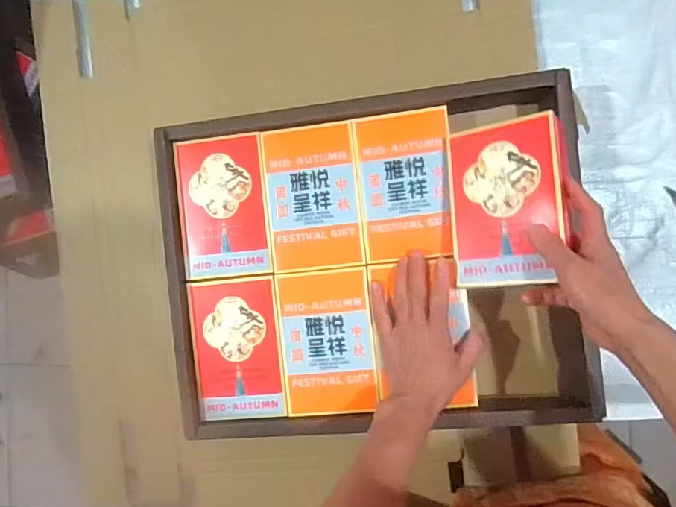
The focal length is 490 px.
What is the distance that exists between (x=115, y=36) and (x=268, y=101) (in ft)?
0.677

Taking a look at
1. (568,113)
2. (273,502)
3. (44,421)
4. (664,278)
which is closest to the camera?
(568,113)

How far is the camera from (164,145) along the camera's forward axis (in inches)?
20.69

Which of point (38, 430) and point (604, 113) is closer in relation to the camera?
point (604, 113)

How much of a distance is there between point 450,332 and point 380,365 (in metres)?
0.079

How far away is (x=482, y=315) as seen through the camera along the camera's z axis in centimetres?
54.7

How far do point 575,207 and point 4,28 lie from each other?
76.3 cm

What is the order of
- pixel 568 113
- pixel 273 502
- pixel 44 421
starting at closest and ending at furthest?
pixel 568 113 < pixel 273 502 < pixel 44 421

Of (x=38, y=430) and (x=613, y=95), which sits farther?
(x=38, y=430)

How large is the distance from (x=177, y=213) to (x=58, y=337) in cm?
111.7

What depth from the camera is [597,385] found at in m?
0.473

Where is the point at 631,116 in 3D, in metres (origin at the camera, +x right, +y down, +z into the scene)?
(0.318, -0.148, 0.542)

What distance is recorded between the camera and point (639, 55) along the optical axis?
536 millimetres

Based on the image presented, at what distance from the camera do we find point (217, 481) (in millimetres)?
592

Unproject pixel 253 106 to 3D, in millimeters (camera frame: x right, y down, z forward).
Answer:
(-105, -181, 599)

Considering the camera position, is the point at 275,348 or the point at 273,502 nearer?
the point at 275,348

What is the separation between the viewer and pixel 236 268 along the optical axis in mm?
524

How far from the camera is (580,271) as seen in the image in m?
0.391

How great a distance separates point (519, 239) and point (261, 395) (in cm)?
30.5

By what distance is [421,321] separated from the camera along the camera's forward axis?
0.476m

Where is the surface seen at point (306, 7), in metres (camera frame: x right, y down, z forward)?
(-0.038, -0.292, 0.578)

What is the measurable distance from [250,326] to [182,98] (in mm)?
295

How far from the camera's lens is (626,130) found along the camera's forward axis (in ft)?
1.778
